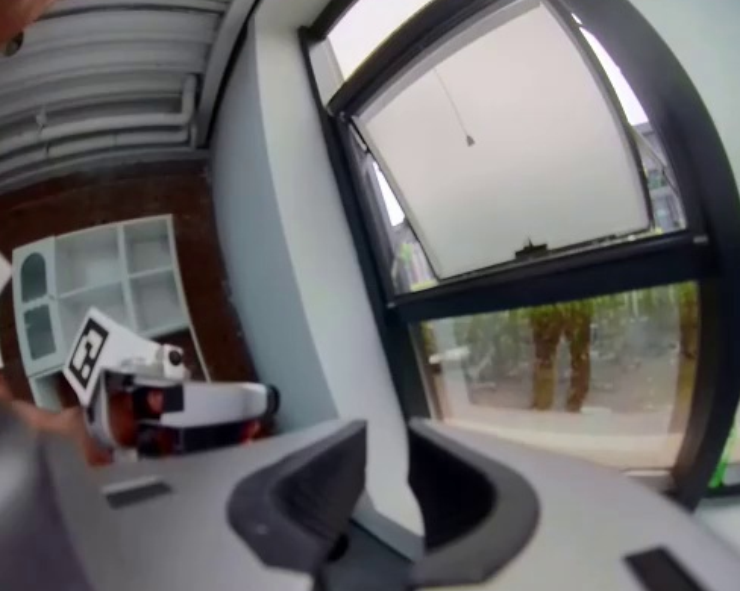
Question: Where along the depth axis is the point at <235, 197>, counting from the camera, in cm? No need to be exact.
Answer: About 100 centimeters from the camera.

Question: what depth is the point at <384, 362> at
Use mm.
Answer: About 789 millimeters from the camera.

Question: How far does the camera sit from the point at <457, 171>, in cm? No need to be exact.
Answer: It's 72 centimeters away.

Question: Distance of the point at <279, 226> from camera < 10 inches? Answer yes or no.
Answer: no

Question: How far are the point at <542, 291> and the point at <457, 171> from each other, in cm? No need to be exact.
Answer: 52 centimeters or so.

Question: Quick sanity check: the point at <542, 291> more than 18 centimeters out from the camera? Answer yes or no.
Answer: yes

